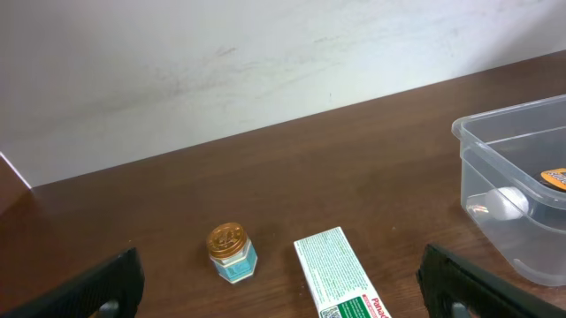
vector from the fingertips to the small gold-lidded jar, camera axes (x right, y up, z backward), in metres?
(-0.053, -0.048, -0.184)

